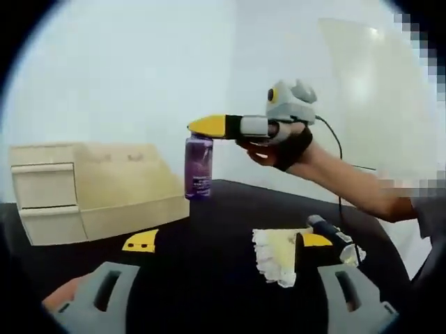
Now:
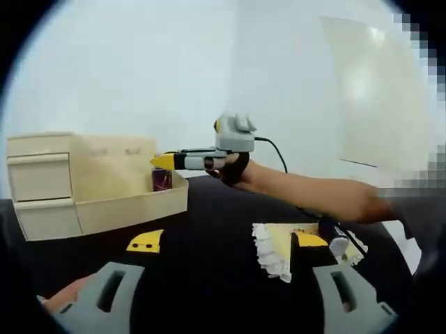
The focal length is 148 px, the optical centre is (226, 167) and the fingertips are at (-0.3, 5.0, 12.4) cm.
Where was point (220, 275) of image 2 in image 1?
[219, 279]
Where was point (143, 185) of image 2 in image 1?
[145, 191]
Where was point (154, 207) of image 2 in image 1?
[156, 212]
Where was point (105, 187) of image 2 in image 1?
[108, 194]
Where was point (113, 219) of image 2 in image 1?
[118, 225]
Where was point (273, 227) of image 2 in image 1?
[272, 233]
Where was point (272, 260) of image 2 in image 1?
[270, 266]
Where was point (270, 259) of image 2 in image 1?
[268, 265]
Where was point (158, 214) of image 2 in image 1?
[161, 220]
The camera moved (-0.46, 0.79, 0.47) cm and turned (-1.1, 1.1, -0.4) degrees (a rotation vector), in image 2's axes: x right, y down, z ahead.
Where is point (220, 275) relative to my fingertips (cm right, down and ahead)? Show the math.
In image 1: (219, 279)
Lens distortion: too large to triangulate
Estimated depth ≈ 13.0 cm
Right of the camera ≈ -0.7 cm
Down from the camera ≈ 11.8 cm
From the fingertips = (right, down, depth) - fingertips = (-0.7, 11.8, 13.0) - (-0.3, 5.0, 12.4) = (-0.4, 6.8, 0.6) cm
Between the fingers? no
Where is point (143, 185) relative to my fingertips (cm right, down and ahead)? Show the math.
In image 1: (145, 191)
Lens distortion: too large to triangulate
Estimated depth ≈ 26.0 cm
Right of the camera ≈ -16.7 cm
Down from the camera ≈ 3.6 cm
From the fingertips = (right, down, depth) - fingertips = (-16.7, 3.6, 26.0) - (-0.3, 5.0, 12.4) = (-16.4, -1.4, 13.6) cm
Between the fingers? no
